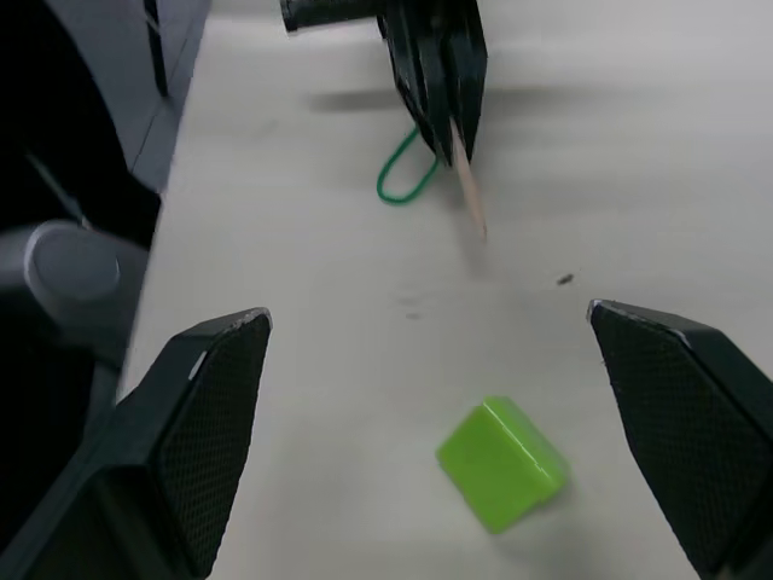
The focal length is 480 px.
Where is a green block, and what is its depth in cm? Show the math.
Location: (500, 462)
Edges: (465, 419), (534, 506)
Apparent size = √((534 - 465)² + (506 - 419)²) = 111 px
Physical size ≈ 2.8 cm
Distance = focal length × physical size / apparent size = 480 × 2.8 / 111 = 12.1 cm
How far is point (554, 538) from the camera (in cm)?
12.6
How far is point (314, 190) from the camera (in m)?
0.203
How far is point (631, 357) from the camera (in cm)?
8.7
